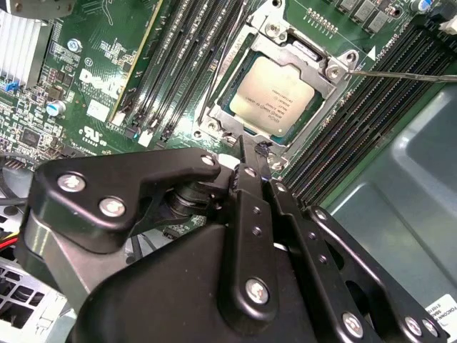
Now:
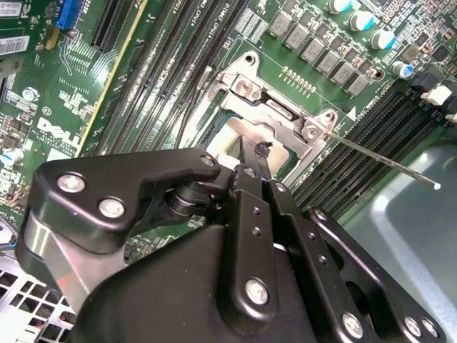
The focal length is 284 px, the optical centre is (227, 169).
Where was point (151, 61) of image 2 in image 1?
[186, 8]
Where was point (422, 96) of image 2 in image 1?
[440, 28]
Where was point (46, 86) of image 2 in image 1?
[89, 37]
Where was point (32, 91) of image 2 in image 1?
[76, 42]
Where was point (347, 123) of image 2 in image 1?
[367, 64]
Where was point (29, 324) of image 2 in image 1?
hidden
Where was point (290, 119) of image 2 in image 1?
[315, 60]
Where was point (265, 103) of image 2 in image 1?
[292, 44]
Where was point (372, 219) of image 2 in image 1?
[395, 160]
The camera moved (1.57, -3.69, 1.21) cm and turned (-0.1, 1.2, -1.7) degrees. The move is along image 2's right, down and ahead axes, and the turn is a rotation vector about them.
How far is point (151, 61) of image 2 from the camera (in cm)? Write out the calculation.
In image 1: (186, 8)
Lens distortion: small
Corrected for the turn = (186, 8) rotated by (0.1, -1.2, 1.7) degrees = (185, 6)
Shift in y = 6 − 61 = -55 px
Pixels from centre = 6 − 169 = -163 px
Depth = (focal length × move down − pixels from centre × move ahead) ÷ shift = (284 × (-3.69) − (-163) × 1.21) ÷ (-55) = (-1047.96 − (-197.23)) ÷ (-55) = -850.73 ÷ (-55) = 15.5 cm
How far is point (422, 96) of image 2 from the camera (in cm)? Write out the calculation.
In image 1: (440, 28)
Lens distortion: small
Corrected for the turn = (440, 28) rotated by (0.1, -1.2, 1.7) degrees = (435, 36)
Shift in y = 36 − 96 = -60 px
Pixels from centre = 36 − 169 = -133 px
Depth = (focal length × move down − pixels from centre × move ahead) ÷ shift = (284 × (-3.69) − (-133) × 1.21) ÷ (-60) = (-1047.96 − (-160.93)) ÷ (-60) = -887.03 ÷ (-60) = 14.8 cm
